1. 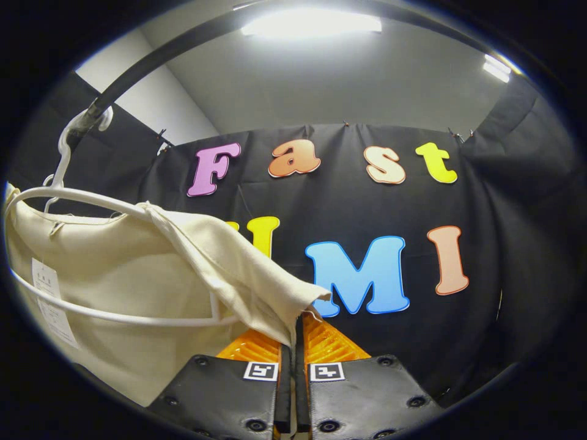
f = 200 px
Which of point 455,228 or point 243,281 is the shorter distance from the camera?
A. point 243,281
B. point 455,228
A. point 243,281
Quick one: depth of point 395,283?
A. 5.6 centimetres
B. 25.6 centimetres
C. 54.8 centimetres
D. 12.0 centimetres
C. 54.8 centimetres
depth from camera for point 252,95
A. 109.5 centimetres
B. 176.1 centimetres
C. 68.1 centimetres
B. 176.1 centimetres
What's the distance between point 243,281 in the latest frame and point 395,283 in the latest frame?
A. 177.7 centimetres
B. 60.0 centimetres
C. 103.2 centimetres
B. 60.0 centimetres
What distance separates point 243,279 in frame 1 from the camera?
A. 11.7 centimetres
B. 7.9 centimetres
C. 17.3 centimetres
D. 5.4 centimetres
A. 11.7 centimetres
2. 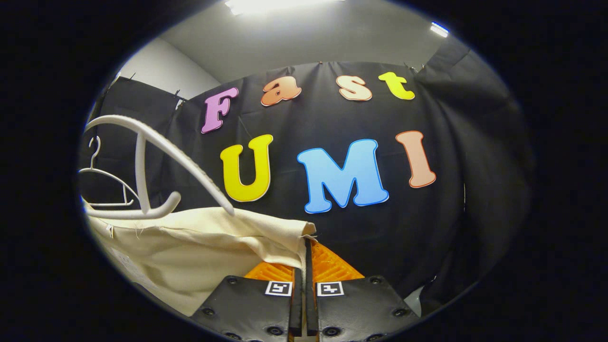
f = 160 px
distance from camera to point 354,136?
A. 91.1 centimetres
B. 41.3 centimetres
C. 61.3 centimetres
C. 61.3 centimetres
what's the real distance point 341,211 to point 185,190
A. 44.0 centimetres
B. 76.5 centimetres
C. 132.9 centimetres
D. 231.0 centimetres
B. 76.5 centimetres
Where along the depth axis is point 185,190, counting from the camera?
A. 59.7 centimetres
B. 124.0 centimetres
A. 59.7 centimetres
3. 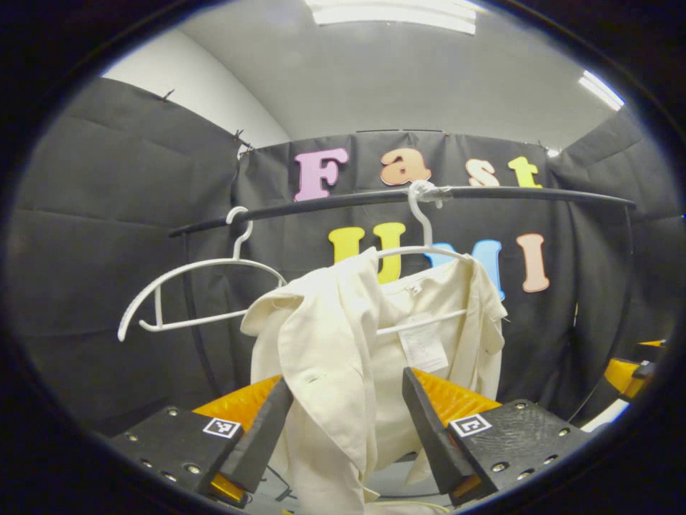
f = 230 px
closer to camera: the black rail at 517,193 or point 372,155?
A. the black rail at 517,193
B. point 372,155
A. the black rail at 517,193
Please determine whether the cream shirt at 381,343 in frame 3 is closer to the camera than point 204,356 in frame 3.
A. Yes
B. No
A. Yes
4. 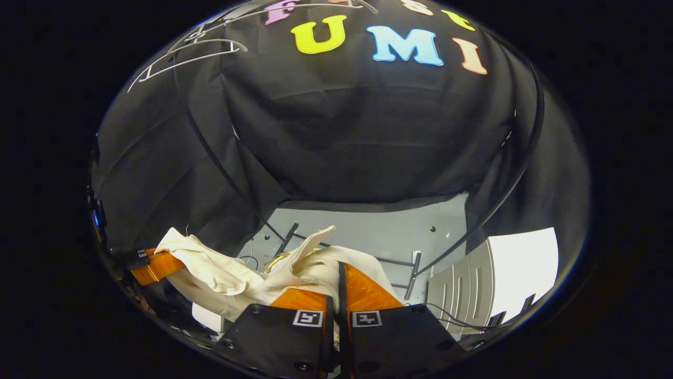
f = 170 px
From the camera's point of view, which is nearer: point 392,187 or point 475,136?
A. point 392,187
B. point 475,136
B. point 475,136
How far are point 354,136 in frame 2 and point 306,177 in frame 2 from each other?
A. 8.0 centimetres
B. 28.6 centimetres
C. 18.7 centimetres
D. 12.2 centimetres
B. 28.6 centimetres
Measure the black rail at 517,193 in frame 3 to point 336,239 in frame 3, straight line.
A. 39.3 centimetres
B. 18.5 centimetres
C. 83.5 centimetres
C. 83.5 centimetres
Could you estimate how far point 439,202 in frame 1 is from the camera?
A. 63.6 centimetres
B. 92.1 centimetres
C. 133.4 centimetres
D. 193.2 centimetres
A. 63.6 centimetres
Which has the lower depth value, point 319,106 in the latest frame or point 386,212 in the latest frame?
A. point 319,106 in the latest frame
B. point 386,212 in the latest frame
A. point 319,106 in the latest frame
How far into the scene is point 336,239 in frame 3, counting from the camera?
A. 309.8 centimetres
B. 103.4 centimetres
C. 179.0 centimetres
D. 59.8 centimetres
B. 103.4 centimetres
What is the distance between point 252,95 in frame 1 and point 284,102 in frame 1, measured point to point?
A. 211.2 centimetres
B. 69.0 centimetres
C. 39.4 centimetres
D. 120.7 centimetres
C. 39.4 centimetres
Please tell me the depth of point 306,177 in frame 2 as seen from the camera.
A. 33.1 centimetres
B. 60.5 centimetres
B. 60.5 centimetres
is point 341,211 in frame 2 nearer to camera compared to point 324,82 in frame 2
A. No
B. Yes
B. Yes
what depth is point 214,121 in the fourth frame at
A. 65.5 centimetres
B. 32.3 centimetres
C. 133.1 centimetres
A. 65.5 centimetres
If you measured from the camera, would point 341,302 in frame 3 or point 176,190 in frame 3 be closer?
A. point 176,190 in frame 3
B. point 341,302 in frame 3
B. point 341,302 in frame 3
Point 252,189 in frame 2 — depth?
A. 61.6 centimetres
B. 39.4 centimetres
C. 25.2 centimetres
A. 61.6 centimetres
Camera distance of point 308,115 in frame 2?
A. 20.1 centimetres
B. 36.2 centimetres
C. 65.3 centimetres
C. 65.3 centimetres
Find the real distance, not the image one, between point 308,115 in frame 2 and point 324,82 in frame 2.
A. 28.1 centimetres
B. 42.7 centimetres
A. 28.1 centimetres
